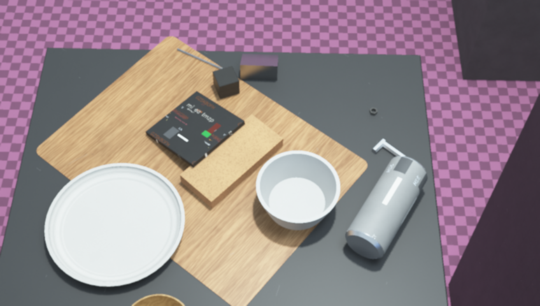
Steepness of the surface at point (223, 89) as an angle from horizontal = 90°
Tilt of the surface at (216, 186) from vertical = 90°
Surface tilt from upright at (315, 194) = 90°
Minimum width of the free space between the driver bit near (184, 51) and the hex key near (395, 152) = 249 mm
